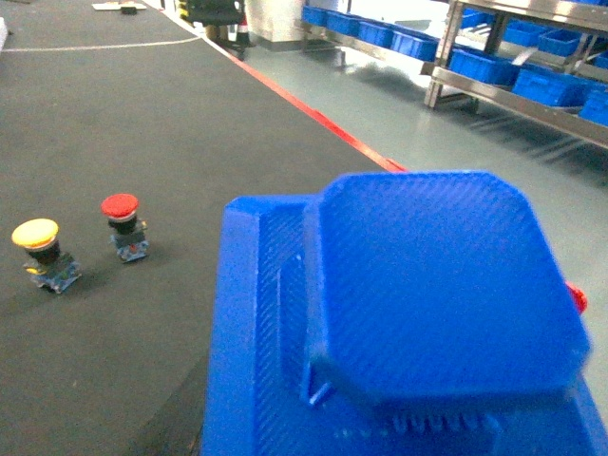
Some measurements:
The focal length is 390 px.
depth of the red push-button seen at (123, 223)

43.2 cm

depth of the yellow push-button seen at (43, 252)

38.8 cm

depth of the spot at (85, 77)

98.0 cm

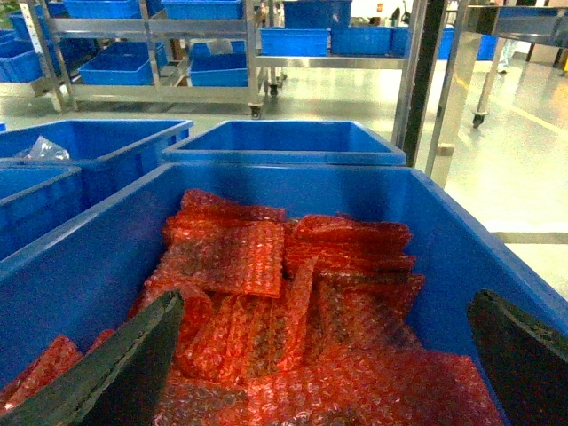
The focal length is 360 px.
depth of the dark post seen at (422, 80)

70.6 cm

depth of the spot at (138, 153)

63.2 cm

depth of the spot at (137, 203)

38.7 cm

